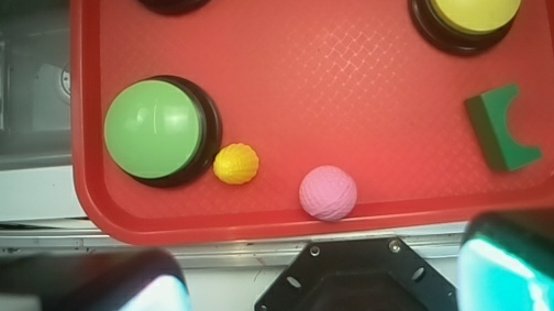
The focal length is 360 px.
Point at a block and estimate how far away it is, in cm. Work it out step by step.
Position in the image: (500, 126)
Edge pixels: (489, 91), (517, 169)
Size in the image = √((517 − 489)² + (169 − 91)²) = 83 px
Real size ≈ 6.2 cm
Distance = focal length × real size / size in the image = 360 × 6.2 / 83 = 26.9 cm
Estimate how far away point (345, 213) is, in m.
0.260
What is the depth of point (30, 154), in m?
0.297
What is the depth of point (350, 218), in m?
0.275
